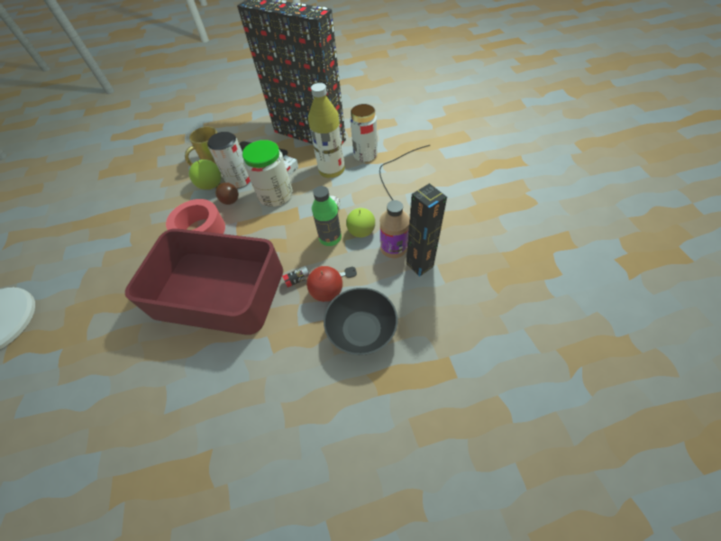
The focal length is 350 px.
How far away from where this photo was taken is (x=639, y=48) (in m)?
1.146

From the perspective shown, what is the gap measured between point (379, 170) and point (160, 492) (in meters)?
0.766

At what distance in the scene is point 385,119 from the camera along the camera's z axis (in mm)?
1011

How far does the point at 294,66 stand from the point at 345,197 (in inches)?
12.41

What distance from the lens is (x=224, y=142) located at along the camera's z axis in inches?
31.24

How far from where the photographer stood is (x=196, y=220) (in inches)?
32.58

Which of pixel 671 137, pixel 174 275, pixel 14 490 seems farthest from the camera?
pixel 671 137

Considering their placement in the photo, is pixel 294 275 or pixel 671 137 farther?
pixel 671 137

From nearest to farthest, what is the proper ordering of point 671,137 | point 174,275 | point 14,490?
1. point 14,490
2. point 174,275
3. point 671,137

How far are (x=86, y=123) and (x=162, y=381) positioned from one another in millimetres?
953

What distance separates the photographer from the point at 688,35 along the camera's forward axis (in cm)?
117.2

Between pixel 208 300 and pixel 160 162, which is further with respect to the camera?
pixel 160 162

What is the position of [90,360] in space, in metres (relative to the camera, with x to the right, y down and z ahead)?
(-0.497, 0.165, 0.647)

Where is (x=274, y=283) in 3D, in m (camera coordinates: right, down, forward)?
(-0.169, 0.026, 0.691)

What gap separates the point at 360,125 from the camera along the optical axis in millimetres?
820

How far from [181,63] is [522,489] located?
1588mm

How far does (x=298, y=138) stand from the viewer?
3.202 feet

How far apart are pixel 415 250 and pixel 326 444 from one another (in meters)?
0.362

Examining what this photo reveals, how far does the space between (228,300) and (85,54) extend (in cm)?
101.6

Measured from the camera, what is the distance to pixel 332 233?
0.729 meters

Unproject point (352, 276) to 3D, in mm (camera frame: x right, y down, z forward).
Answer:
(-16, 12, 712)

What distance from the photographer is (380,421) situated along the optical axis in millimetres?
557

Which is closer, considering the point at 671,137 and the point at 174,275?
the point at 174,275
